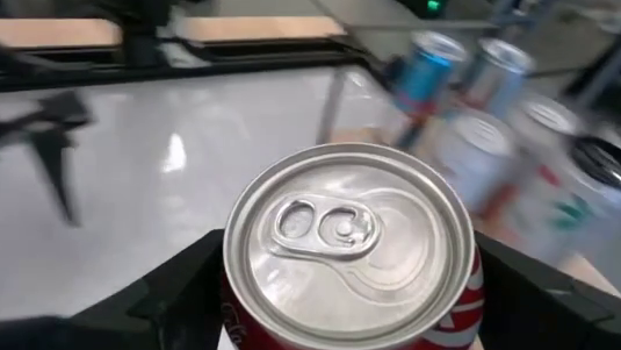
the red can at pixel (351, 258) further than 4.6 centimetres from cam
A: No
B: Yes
B
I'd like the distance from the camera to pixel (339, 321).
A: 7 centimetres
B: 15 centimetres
A
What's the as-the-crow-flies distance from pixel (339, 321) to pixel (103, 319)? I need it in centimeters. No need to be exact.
4 centimetres.
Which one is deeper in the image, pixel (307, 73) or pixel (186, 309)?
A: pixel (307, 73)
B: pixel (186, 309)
A
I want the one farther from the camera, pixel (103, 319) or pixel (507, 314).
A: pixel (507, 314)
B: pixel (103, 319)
A
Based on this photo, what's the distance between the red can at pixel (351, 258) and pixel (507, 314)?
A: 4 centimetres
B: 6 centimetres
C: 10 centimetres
A
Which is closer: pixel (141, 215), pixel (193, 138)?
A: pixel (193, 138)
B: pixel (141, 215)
B
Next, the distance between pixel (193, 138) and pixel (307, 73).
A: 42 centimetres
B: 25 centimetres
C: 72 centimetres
B
